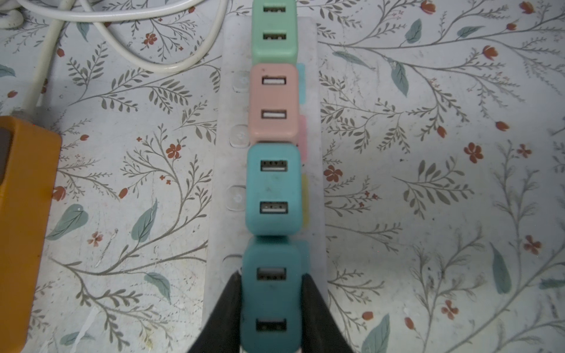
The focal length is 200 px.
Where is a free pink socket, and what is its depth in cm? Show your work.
Pixel: (273, 123)
Edges: (273, 141), (274, 63)
Size in the image = √((274 − 273)² + (141 − 63)²) = 78 px
True size ≈ 4.0 cm
Depth = focal length × true size ÷ size in the image = 200 × 4.0 ÷ 78 = 10.3 cm
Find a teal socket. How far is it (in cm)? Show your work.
Pixel: (273, 16)
Edges: (252, 32), (297, 32)
Size in the image = 297 − 252 = 45 px
True size ≈ 2.5 cm
Depth = focal length × true size ÷ size in the image = 200 × 2.5 ÷ 45 = 11.1 cm
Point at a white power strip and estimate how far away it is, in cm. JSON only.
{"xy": [230, 236], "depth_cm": 13.0}
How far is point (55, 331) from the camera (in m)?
0.14
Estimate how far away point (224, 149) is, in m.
0.14
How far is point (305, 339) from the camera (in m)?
0.08
